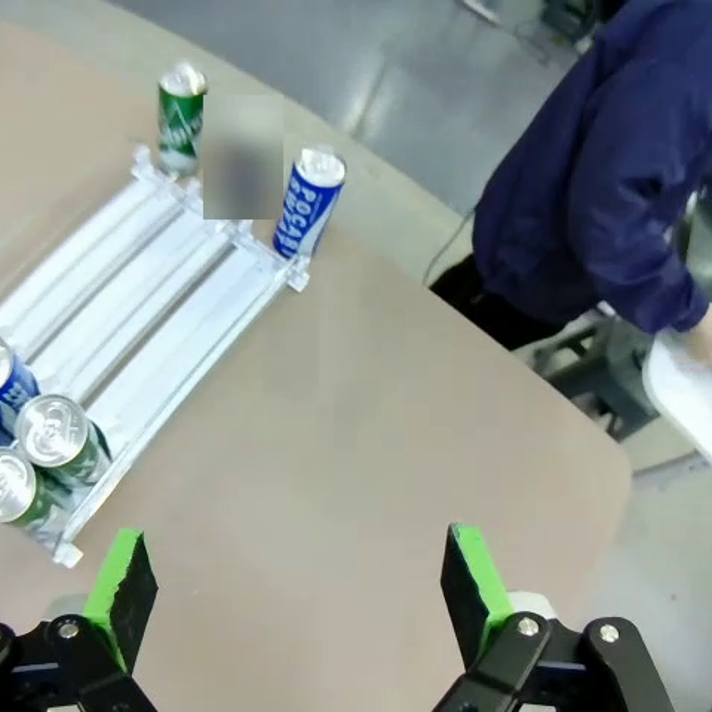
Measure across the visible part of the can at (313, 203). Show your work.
True span ≈ 4.8 cm
Edges: (285, 194), (332, 210)
Apparent span = √((332 − 285)² + (210 − 194)²) = 50 px
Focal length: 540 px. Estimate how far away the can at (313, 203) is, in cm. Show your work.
Depth = focal length × true span ÷ apparent span = 540 × 4.8 ÷ 50 = 51.8 cm
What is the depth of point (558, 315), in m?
0.80
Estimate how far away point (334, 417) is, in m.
0.53
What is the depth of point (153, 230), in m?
0.56
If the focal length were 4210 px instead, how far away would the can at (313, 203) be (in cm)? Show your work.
Depth = focal length × true span ÷ apparent span = 4210 × 4.8 ÷ 50 = 404.2 cm
